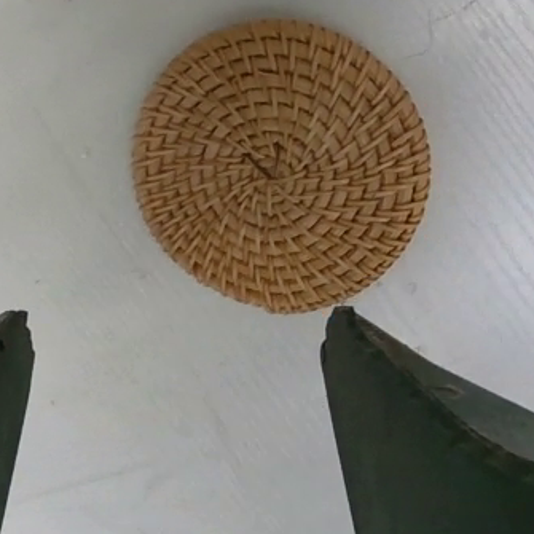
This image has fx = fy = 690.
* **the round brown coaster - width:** 99 mm
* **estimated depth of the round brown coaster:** 230 mm
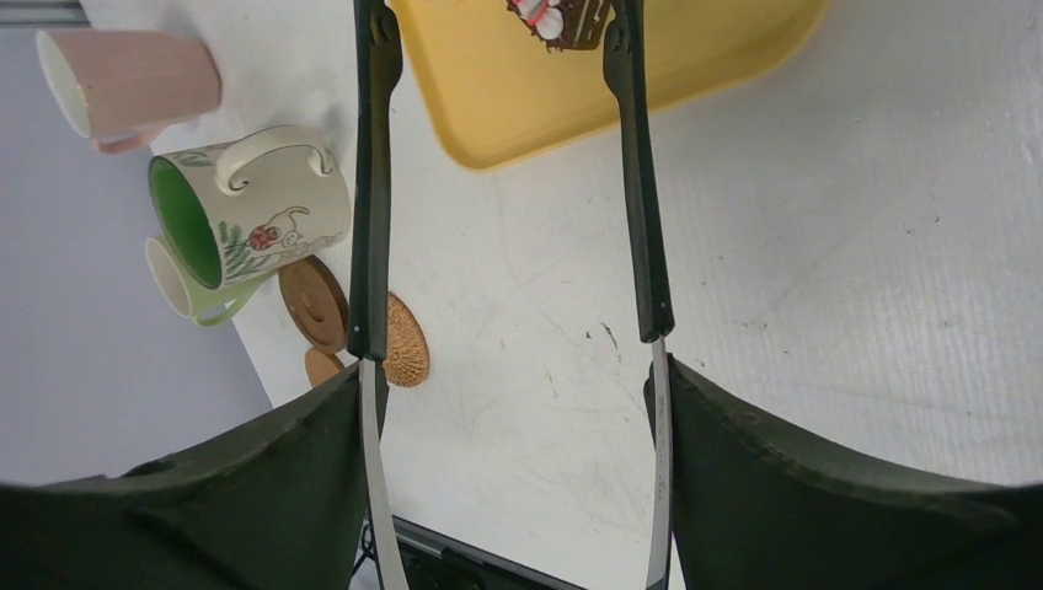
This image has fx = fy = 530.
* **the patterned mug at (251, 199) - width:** 145 mm
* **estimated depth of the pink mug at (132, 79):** 434 mm
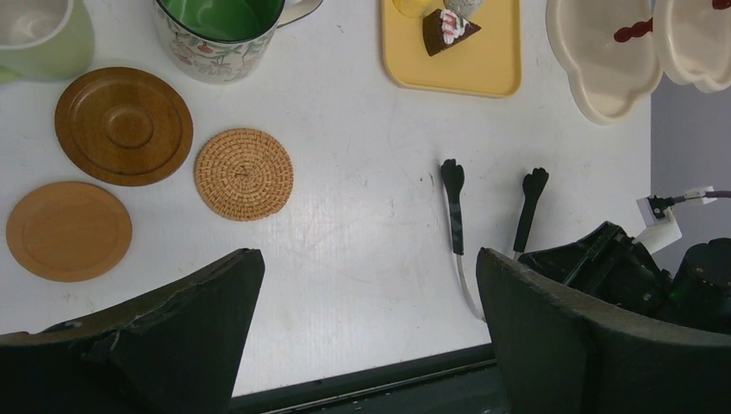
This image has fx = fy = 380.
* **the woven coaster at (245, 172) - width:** 98 mm
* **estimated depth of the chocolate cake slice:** 454 mm
